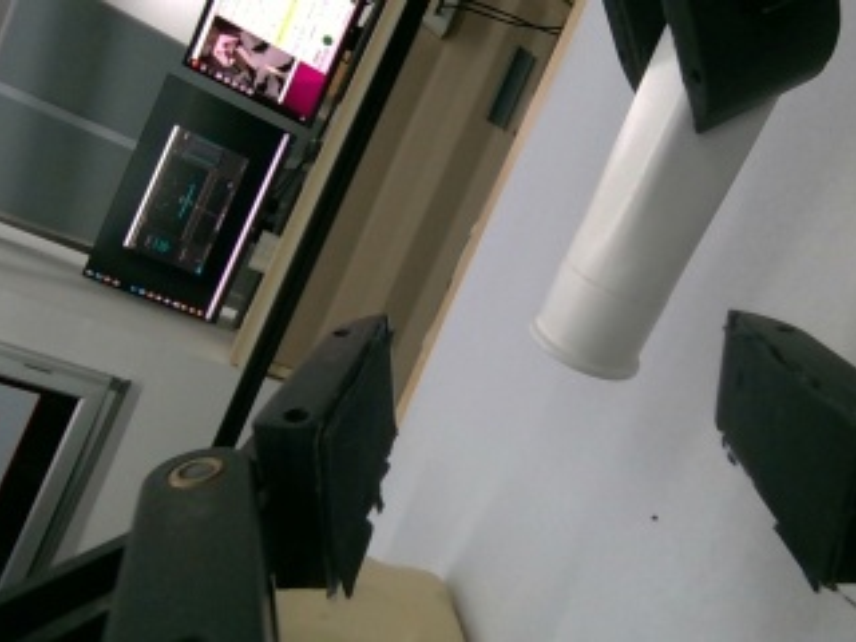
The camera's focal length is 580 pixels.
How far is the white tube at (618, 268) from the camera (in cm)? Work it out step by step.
Real size ≈ 5.3 cm
Opposite edges: (570, 366), (692, 122)
Size in the image = √((692 − 570)² + (366 − 122)²) = 273 px
Distance = focal length × real size ÷ size in the image = 580 × 5.3 ÷ 273 = 11.3 cm
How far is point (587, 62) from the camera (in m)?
0.41
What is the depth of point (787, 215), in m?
0.19
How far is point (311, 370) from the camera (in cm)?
8.2
